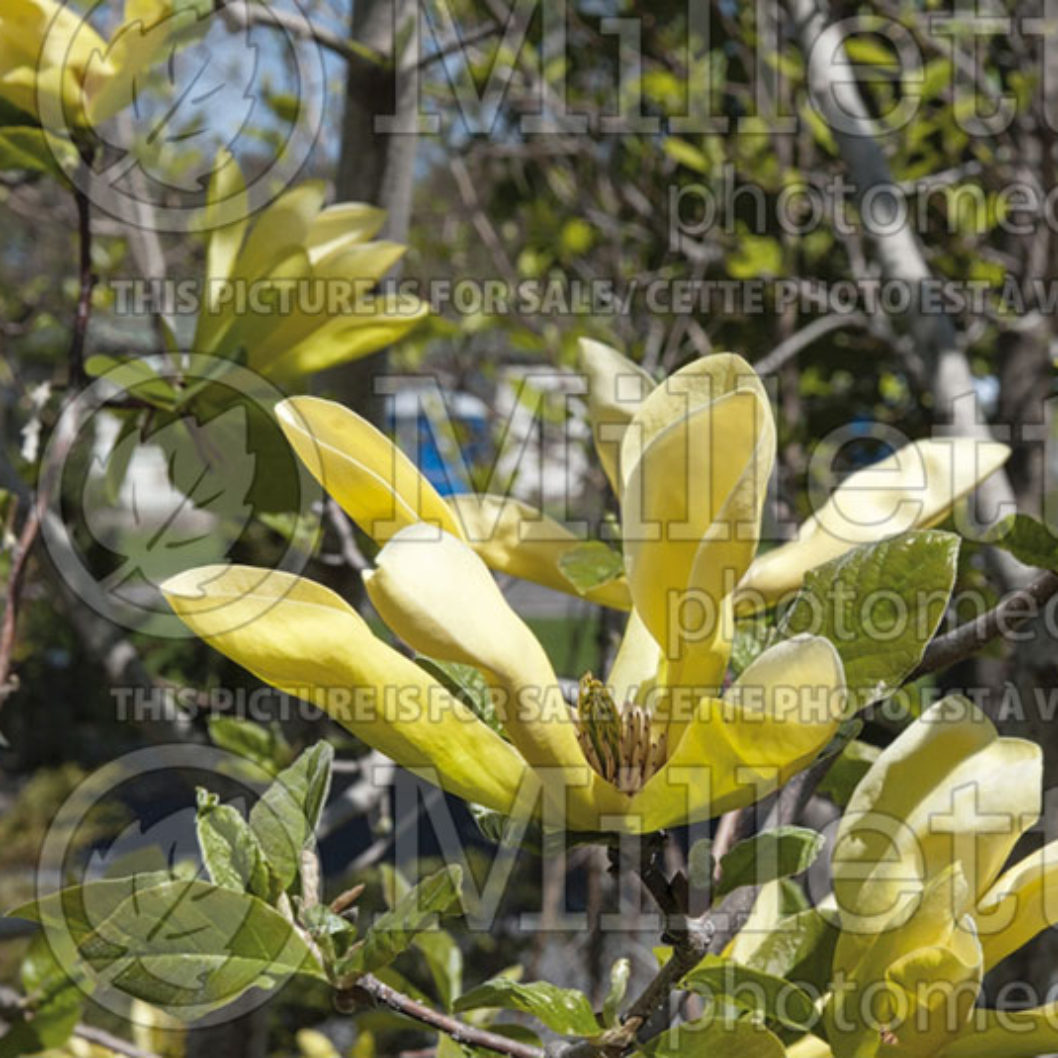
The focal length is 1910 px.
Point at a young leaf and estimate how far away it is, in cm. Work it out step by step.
Pixel: (196, 946)
Endpoints: (80, 944), (311, 952)
Size in the image = √((311 − 80)² + (952 − 944)²) = 231 px
Actual size ≈ 4.0 cm
Depth = focal length × actual size ÷ size in the image = 1910 × 4.0 ÷ 231 = 33.1 cm
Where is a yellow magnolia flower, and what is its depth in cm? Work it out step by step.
Pixel: (467, 617)
Endpoints: (165, 594), (835, 653)
Size in the image = √((835 − 165)² + (653 − 594)²) = 673 px
Actual size ≈ 11.4 cm
Depth = focal length × actual size ÷ size in the image = 1910 × 11.4 ÷ 673 = 32.4 cm
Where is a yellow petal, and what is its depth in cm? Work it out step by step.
Pixel: (347, 673)
Endpoints: (180, 574), (521, 788)
Size in the image = √((521 − 180)² + (788 − 574)²) = 403 px
Actual size ≈ 6.7 cm
Depth = focal length × actual size ÷ size in the image = 1910 × 6.7 ÷ 403 = 31.8 cm
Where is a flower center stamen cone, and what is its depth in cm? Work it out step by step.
Pixel: (617, 738)
Endpoints: (582, 677), (647, 780)
Size in the image = √((647 − 582)² + (780 − 677)²) = 122 px
Actual size ≈ 2.2 cm
Depth = focal length × actual size ÷ size in the image = 1910 × 2.2 ÷ 122 = 34.4 cm
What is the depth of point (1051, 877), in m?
0.35
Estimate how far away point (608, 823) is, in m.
0.34
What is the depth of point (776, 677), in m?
0.30
